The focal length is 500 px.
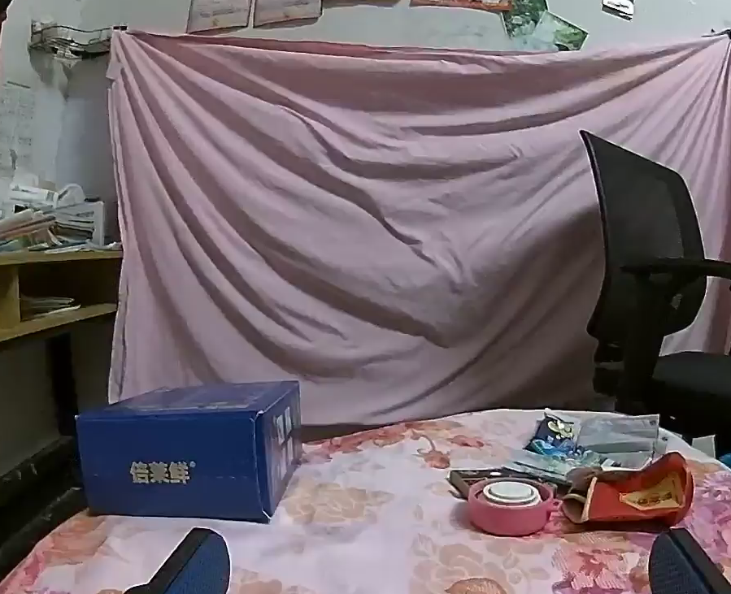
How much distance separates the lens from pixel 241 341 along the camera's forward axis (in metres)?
1.248

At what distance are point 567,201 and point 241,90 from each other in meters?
0.918

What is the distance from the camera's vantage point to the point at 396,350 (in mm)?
1263

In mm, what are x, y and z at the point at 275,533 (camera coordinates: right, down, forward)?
(-61, 147, 288)

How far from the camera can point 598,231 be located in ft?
4.050

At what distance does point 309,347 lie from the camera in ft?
4.086

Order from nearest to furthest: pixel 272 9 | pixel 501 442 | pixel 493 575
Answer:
pixel 493 575 → pixel 501 442 → pixel 272 9

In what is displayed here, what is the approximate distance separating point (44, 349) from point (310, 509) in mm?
1348

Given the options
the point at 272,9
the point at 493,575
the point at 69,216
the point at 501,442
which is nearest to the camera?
the point at 493,575

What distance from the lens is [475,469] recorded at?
42.3 centimetres

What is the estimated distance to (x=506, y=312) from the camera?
1.255 metres

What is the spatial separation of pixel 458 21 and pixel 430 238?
662 mm

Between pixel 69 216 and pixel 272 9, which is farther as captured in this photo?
pixel 272 9

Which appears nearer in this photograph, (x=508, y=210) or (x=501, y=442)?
(x=501, y=442)

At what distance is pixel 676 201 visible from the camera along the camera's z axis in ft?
3.620

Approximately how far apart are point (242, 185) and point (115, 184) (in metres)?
0.360

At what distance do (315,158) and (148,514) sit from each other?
1.073m

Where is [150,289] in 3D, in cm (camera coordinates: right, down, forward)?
(-56.5, -3.8, 122.9)

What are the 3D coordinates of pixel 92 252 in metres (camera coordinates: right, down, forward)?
(-0.623, -0.127, 1.020)

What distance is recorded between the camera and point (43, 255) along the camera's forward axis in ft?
2.836

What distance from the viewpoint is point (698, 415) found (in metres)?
0.671

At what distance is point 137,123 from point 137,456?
1.182 metres
